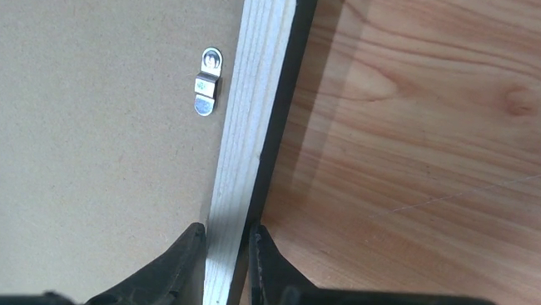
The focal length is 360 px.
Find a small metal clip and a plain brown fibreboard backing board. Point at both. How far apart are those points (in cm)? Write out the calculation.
Small metal clip: at (212, 59), depth ≈ 13.0 cm
Plain brown fibreboard backing board: at (52, 144), depth ≈ 19.5 cm
Gap across the image ≈ 9.5 cm
Depth gap = 19.5 − 13.0 = 6.5 cm
Straight-line distance = √(gap across the image² + depth gap²) = √(9.5² + 6.5²) = 11.5 cm
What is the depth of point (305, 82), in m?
0.121
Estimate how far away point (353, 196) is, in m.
0.130
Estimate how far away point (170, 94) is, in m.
0.145
